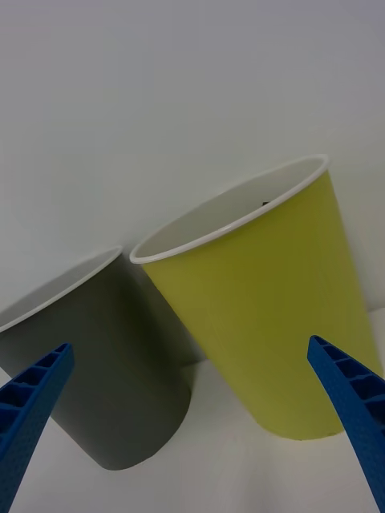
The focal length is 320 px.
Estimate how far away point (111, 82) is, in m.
0.367
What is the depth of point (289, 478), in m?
0.271
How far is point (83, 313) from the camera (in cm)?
33.2
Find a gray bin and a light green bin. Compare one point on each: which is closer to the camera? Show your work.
Gray bin: at (95, 369), depth: about 34.7 cm
Light green bin: at (264, 297), depth: about 24.1 cm
Depths: 24.1 < 34.7
Closer to the camera: light green bin
